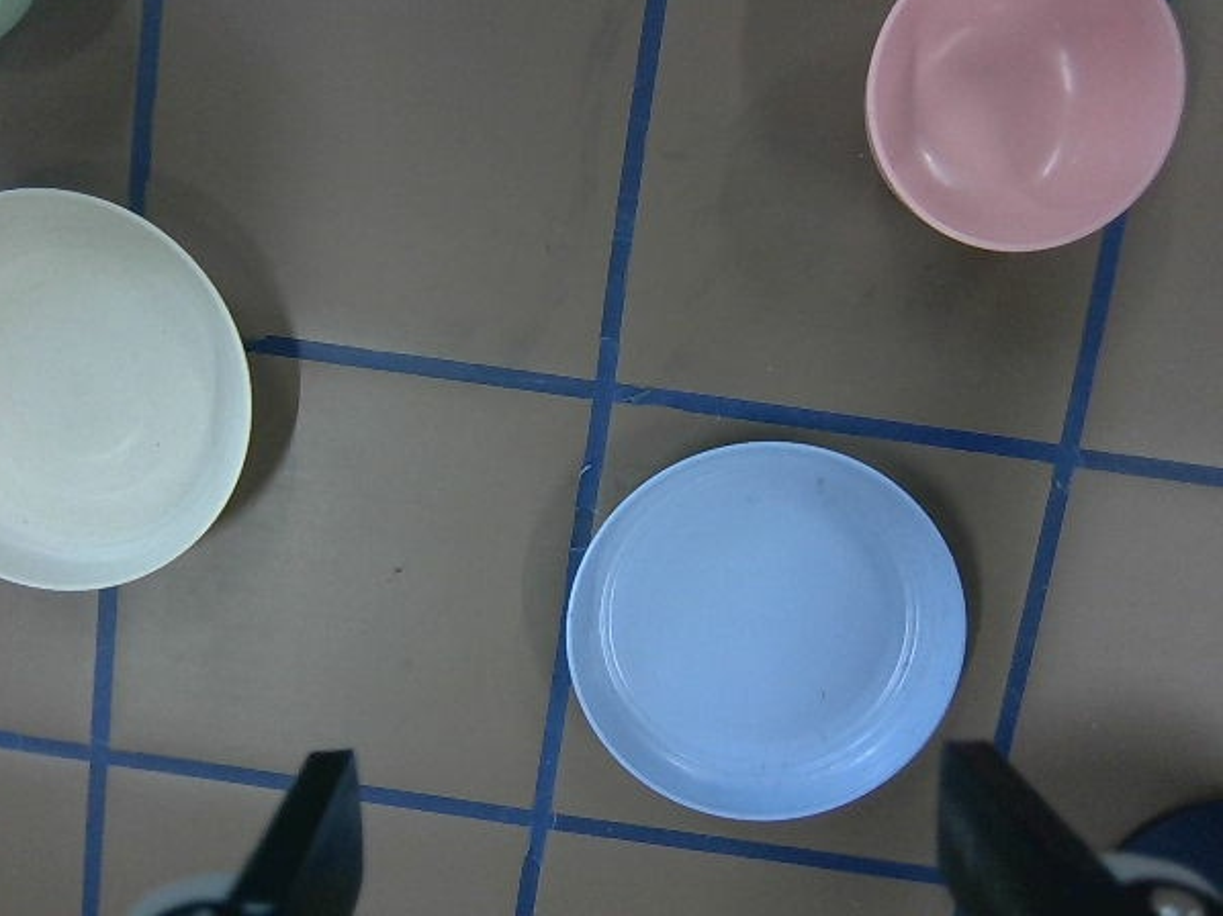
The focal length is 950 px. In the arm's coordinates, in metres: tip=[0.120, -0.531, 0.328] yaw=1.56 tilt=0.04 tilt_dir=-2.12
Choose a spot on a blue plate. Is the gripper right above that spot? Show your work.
Blue plate: pixel (767, 632)
Where the gripper would land: (623, 478)
Error right in the picture ≈ 0.074 m
Error up in the picture ≈ -0.084 m
Picture right, in the arm's axes = (cos(yaw), sin(yaw)) = (cos(1.56), sin(1.56)) = (0.011, 1.000)
Picture up, in the arm's axes = (-sin(yaw), cos(yaw)) = (-1.000, 0.011)
Move = error right × picture right + error up × picture up = 0.074 × (0.011, 1.000) + (-0.084) × (-1.000, 0.011) = (0.085, 0.073) m
Target = tip + move = (0.120, -0.531) + (0.085, 0.073) = (0.205, -0.458) m
Length of the move = √(0.085² + 0.073²) = 0.112 m
Lined up (within 0.02 m)? 0.112 ≥ 0.02, so no
